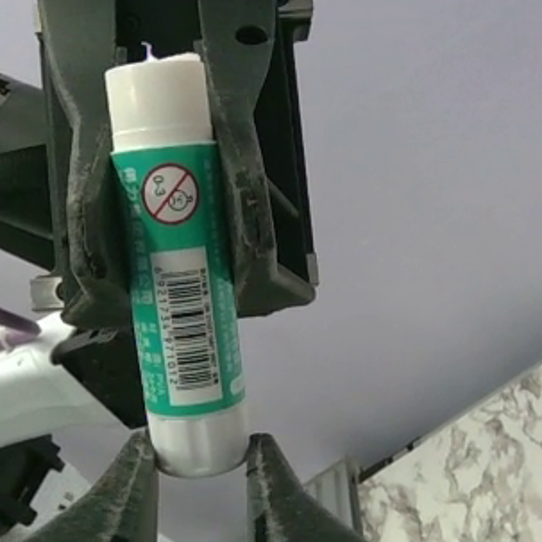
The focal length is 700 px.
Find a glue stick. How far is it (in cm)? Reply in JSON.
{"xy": [165, 156], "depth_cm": 11.4}
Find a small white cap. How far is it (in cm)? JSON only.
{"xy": [156, 97], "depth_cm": 11.2}
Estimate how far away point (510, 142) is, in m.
0.648
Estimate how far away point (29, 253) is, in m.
0.302
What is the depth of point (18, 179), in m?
0.269
